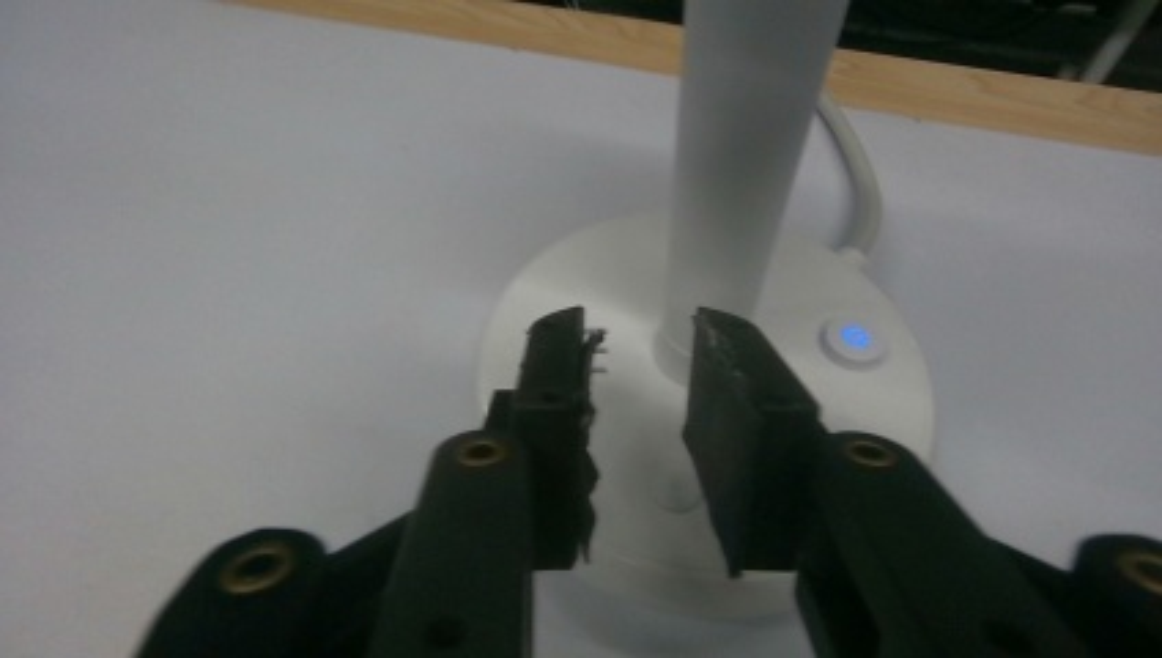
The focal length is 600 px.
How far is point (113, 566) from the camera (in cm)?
15.4
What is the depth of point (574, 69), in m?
0.309
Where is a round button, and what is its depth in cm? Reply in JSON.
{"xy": [853, 341], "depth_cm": 15.5}
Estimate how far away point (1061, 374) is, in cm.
18.9
